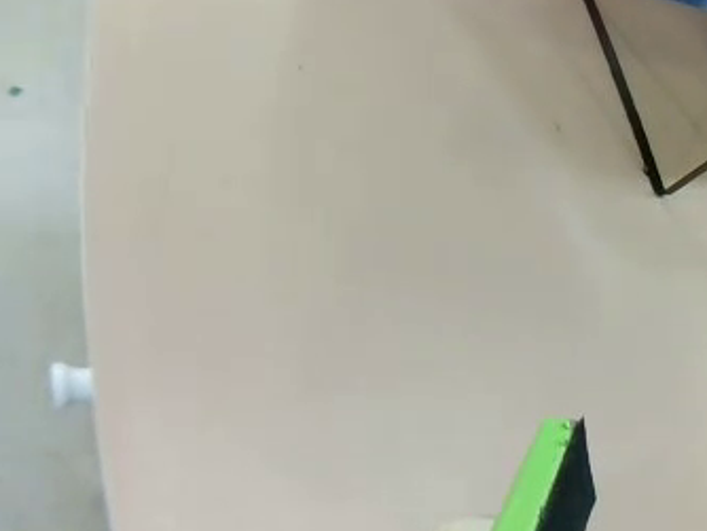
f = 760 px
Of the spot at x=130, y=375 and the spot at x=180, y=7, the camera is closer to the spot at x=130, y=375.
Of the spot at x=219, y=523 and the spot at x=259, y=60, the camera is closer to the spot at x=219, y=523.
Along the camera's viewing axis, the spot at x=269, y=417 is 40.9 cm out.
